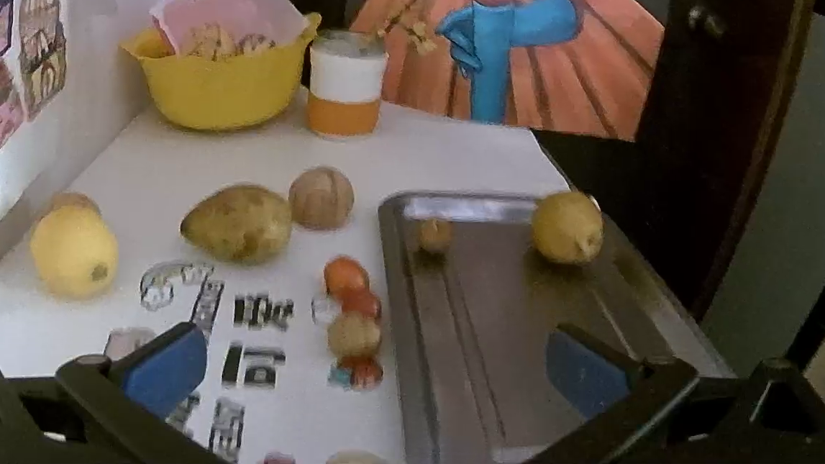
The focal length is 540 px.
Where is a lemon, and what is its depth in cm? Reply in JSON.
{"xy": [567, 226], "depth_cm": 36.6}
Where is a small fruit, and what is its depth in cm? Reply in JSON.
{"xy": [434, 236], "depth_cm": 38.5}
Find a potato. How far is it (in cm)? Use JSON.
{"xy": [237, 232], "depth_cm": 33.3}
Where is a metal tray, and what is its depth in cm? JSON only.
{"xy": [444, 390], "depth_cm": 27.4}
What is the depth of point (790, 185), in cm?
68.1
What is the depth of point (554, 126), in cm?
96.8
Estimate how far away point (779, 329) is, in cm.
67.9
